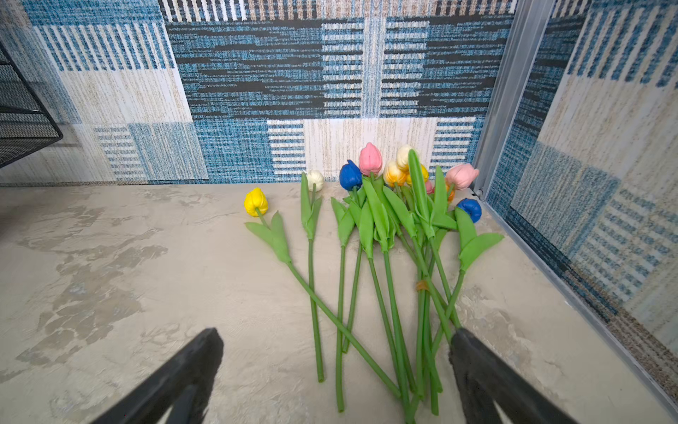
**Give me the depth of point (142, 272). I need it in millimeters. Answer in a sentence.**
In this image, the depth of point (142, 272) is roughly 289 mm.

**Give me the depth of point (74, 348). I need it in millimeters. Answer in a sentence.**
In this image, the depth of point (74, 348) is roughly 217 mm.

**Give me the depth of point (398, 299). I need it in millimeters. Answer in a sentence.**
In this image, the depth of point (398, 299) is roughly 253 mm.

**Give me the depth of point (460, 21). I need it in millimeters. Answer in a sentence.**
In this image, the depth of point (460, 21) is roughly 375 mm.

